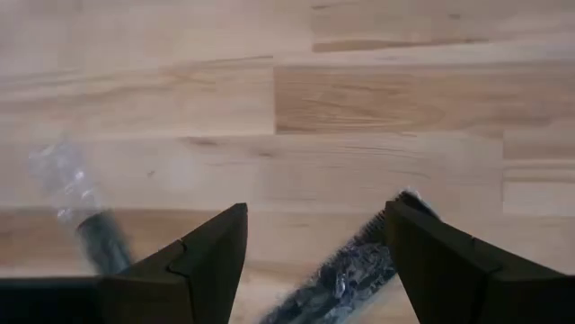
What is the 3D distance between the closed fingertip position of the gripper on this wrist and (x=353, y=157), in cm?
6.5

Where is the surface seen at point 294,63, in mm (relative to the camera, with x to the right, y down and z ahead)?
(1, -57, 168)

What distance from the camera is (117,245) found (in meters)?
0.192

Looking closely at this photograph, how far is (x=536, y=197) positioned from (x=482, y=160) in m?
0.033

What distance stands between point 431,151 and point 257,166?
0.099 meters

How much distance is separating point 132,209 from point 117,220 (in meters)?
0.014

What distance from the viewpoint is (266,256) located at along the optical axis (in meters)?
0.177

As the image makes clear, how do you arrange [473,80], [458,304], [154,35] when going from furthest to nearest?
[154,35] → [473,80] → [458,304]

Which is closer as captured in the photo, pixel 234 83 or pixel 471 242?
pixel 471 242

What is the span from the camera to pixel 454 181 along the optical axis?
0.520 ft

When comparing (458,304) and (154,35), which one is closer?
(458,304)

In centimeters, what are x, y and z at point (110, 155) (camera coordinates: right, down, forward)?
(-12.1, -0.5, 19.0)

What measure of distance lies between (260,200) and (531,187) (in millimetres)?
148

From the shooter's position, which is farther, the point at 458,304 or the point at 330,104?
the point at 330,104

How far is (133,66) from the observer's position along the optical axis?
0.605 feet

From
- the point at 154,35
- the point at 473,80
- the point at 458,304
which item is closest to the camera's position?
the point at 458,304

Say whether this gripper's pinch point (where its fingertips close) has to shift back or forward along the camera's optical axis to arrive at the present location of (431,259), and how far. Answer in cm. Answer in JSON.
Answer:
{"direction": "back", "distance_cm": 3.3}

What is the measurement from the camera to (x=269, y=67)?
17.1 centimetres

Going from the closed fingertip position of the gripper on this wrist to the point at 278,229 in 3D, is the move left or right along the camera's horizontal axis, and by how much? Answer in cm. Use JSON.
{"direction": "left", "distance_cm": 1.9}

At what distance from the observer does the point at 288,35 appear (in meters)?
0.168

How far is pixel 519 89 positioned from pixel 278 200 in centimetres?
14.4

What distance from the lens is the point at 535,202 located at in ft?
0.501

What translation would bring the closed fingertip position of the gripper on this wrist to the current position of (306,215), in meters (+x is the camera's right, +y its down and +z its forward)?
(-0.002, 0.013, 0.063)

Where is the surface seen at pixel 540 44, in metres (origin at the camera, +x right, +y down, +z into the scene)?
(0.128, -0.061, 0.148)

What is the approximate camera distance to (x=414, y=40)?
0.158 metres

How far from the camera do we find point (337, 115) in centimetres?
16.6

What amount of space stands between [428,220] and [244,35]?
14.3cm
